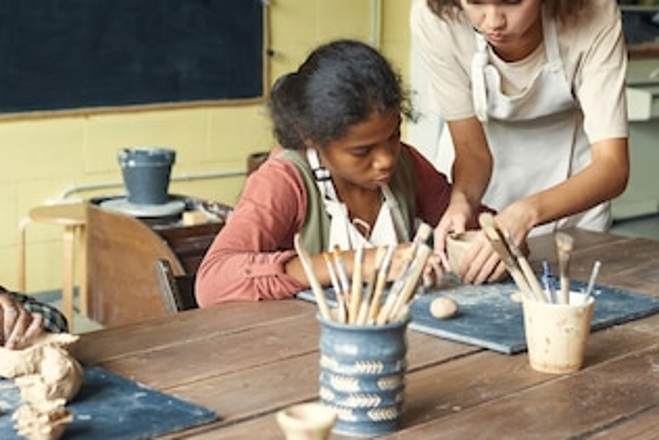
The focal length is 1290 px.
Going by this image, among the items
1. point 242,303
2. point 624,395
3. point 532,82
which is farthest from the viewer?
point 532,82

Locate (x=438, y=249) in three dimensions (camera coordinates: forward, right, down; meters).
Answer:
(2.59, 0.22, 0.06)

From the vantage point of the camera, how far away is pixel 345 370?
1.63 metres

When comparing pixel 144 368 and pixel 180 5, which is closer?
pixel 144 368

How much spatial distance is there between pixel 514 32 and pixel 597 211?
2.13ft

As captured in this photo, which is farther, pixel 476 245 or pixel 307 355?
pixel 476 245

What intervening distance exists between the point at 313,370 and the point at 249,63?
3.86 meters

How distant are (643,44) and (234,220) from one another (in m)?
5.29

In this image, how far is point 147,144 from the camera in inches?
211

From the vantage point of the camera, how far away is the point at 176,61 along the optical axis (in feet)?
17.7

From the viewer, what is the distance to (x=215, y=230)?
3.18 m

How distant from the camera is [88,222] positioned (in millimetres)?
3840

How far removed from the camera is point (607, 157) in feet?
9.53

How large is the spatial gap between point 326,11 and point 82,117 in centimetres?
136

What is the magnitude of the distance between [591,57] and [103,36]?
2.67 meters

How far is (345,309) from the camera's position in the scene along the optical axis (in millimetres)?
1673

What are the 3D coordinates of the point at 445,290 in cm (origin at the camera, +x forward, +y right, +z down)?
(242, 21, 13)

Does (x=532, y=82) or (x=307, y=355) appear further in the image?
(x=532, y=82)

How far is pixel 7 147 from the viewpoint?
491 centimetres

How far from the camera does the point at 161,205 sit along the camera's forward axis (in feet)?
13.3

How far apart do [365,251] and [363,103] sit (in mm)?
310

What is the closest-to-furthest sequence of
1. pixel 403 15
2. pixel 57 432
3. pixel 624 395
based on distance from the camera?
pixel 57 432 → pixel 624 395 → pixel 403 15

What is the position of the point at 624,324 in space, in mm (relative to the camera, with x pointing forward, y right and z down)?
(2240, 502, 177)
